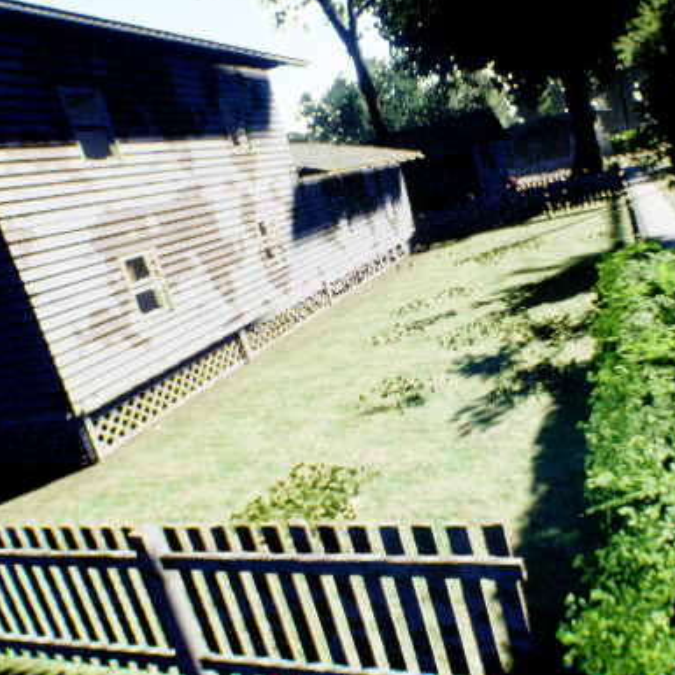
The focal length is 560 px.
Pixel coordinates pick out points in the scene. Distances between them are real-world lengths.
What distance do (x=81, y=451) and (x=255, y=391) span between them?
11.8 ft

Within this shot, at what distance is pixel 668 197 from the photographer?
2247cm

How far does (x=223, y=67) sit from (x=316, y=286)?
7.28 meters

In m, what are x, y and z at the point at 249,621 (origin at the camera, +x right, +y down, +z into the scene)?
(-0.66, 2.26, 4.86)

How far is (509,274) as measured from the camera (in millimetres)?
17264

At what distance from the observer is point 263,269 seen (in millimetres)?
16761

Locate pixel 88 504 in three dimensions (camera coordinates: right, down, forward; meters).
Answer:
(-3.93, 2.64, 9.99)

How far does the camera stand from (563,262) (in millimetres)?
16793

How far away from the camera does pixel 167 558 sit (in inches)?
194

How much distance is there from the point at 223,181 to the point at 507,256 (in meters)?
10.4

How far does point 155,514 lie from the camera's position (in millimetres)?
8882

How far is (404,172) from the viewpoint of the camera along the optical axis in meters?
34.2

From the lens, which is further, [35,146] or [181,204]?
[181,204]

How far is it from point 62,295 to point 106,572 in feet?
23.7

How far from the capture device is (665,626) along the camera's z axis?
236 centimetres

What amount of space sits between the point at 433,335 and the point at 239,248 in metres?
6.13

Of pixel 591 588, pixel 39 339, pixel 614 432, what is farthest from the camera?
pixel 39 339

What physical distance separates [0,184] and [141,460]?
544cm

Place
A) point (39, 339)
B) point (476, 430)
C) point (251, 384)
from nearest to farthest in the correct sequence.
point (476, 430) → point (39, 339) → point (251, 384)

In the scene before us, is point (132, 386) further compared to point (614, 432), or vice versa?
point (132, 386)

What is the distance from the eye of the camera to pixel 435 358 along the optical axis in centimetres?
1173

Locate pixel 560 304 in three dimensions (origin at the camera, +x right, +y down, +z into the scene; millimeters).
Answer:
(5355, -812, 12804)
